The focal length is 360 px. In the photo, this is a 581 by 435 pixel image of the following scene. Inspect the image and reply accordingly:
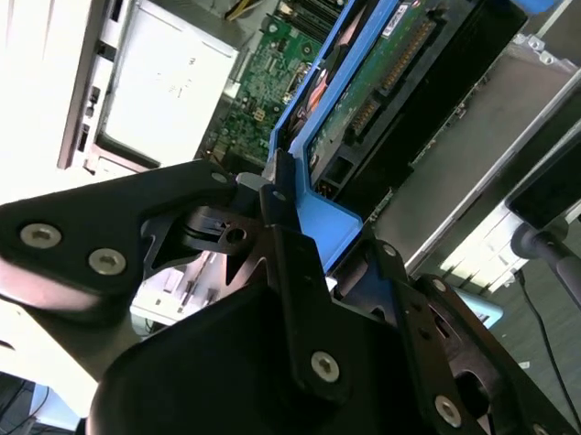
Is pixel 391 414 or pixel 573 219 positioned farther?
pixel 573 219

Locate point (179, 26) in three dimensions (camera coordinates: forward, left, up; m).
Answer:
(0.261, 0.081, 0.140)

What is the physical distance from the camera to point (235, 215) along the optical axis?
0.343ft

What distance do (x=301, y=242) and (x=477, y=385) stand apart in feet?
0.196

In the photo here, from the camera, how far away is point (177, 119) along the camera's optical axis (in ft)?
0.980

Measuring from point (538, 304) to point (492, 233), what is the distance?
1549 millimetres

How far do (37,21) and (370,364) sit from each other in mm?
311

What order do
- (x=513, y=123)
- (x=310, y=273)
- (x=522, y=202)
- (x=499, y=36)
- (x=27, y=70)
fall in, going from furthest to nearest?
1. (x=522, y=202)
2. (x=513, y=123)
3. (x=27, y=70)
4. (x=499, y=36)
5. (x=310, y=273)

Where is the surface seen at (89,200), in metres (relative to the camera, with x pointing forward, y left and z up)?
(0.077, 0.043, 0.004)

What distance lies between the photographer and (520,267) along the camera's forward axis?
592 mm

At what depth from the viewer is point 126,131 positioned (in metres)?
0.303

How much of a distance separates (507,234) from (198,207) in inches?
22.71

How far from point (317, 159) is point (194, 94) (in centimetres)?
18.7

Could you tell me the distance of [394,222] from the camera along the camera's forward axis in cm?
45.9

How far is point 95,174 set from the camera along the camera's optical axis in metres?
0.312

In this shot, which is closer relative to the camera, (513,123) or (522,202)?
(513,123)

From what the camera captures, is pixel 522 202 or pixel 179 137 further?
pixel 522 202

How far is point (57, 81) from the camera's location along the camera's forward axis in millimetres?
271

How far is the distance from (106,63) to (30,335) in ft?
0.856

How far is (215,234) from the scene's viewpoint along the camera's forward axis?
0.344ft

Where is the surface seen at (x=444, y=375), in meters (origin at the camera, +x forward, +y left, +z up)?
(0.077, -0.033, -0.034)

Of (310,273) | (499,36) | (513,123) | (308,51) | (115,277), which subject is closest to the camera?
(115,277)

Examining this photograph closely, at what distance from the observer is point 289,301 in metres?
0.074
